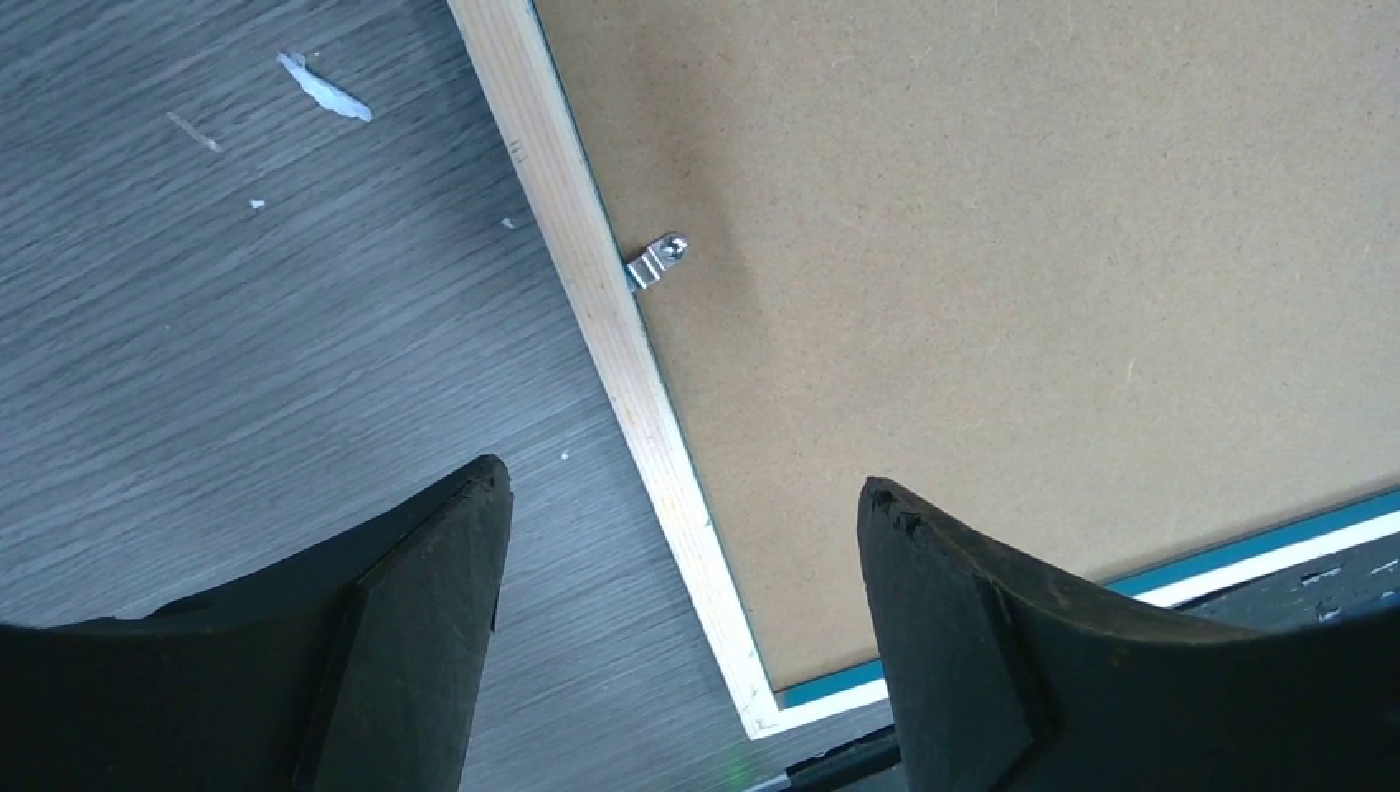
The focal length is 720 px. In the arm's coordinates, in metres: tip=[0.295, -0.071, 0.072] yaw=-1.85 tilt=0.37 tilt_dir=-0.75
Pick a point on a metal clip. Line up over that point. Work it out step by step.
Metal clip: pixel (662, 251)
Where the gripper would land: (655, 368)
Offset right in the picture ≈ 0.004 m
Offset up in the picture ≈ 0.029 m
Picture right, in the arm's axes = (cos(yaw), sin(yaw)) = (cos(-1.85), sin(-1.85)) = (-0.276, -0.961)
Picture up, in the arm's axes = (-sin(yaw), cos(yaw)) = (0.961, -0.276)
Move = offset right * picture right + offset up * picture up = 0.004 * (-0.276, -0.961) + 0.029 * (0.961, -0.276) = (0.027, -0.012) m
Goal = tip + move = (0.295, -0.071) + (0.027, -0.012) = (0.322, -0.083) m
Length of the move = sqrt(0.027^2 + (-0.012)^2) = 0.030 m
Lined up before the move (within 0.02 m)? 0.030 >= 0.02, so no
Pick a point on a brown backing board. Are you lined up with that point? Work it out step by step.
Brown backing board: pixel (1027, 297)
Where the gripper would land: (655, 368)
Offset right in the picture ≈ 0.113 m
Offset up in the picture ≈ 0.008 m
Picture right, in the arm's axes = (cos(yaw), sin(yaw)) = (cos(-1.85), sin(-1.85)) = (-0.276, -0.961)
Picture up, in the arm's axes = (-sin(yaw), cos(yaw)) = (0.961, -0.276)
Move = offset right * picture right + offset up * picture up = 0.113 * (-0.276, -0.961) + 0.008 * (0.961, -0.276) = (-0.024, -0.111) m
Goal = tip + move = (0.295, -0.071) + (-0.024, -0.111) = (0.271, -0.182) m
Length of the move = sqrt((-0.024)^2 + (-0.111)^2) = 0.114 m
Lined up (within 0.02 m)? 0.114 >= 0.02, so no
